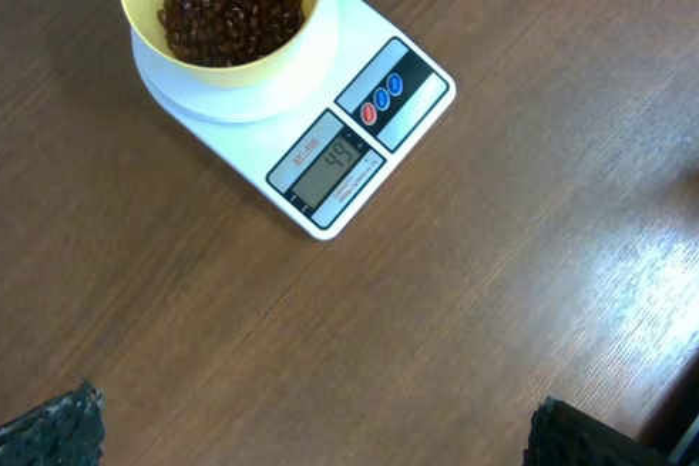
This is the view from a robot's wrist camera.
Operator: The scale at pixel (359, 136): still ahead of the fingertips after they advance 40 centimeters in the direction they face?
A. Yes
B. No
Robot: B
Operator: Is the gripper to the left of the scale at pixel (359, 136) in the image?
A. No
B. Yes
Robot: B
